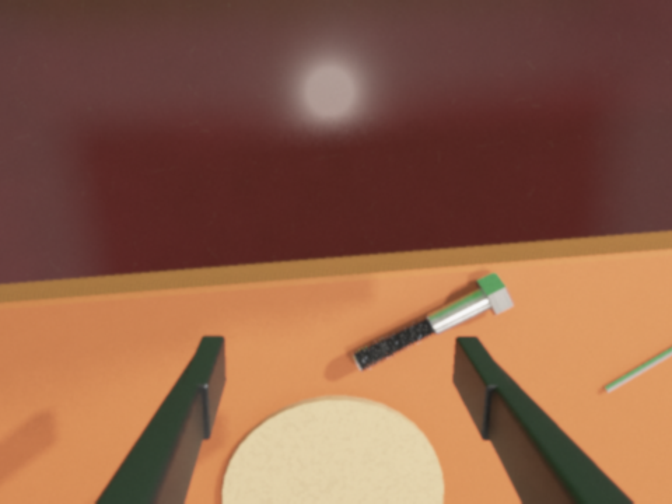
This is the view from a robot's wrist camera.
the bolt L/R of the gripper	right
the driver bit offset from gripper (L/R)	142 mm right
the coaster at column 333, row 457 forward offset from fingertips along the approach axis	75 mm
the spot at column 143, row 336 L/R of the gripper	left
